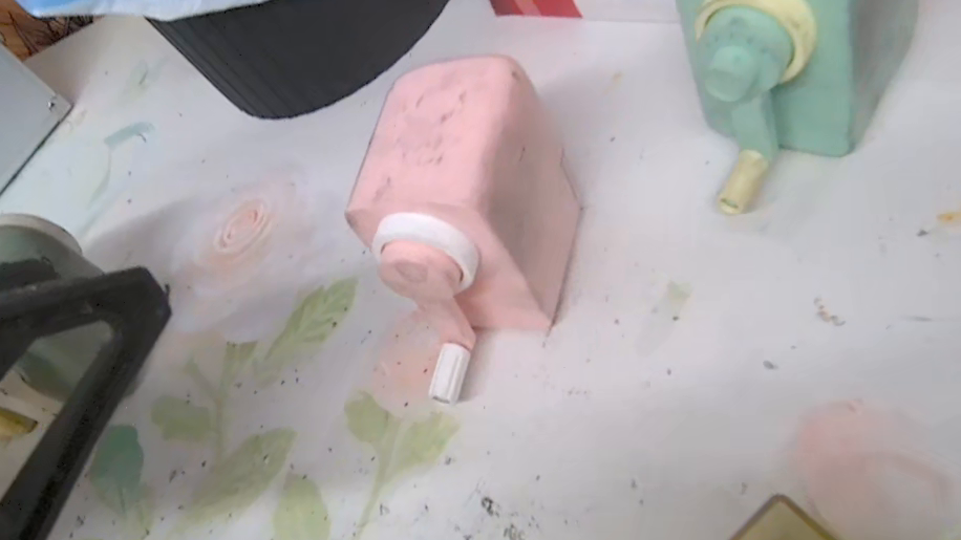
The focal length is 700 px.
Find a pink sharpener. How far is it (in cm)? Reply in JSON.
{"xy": [465, 206], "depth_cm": 21.3}
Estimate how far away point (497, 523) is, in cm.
23.9
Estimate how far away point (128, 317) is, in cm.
17.3
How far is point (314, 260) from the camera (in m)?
0.347
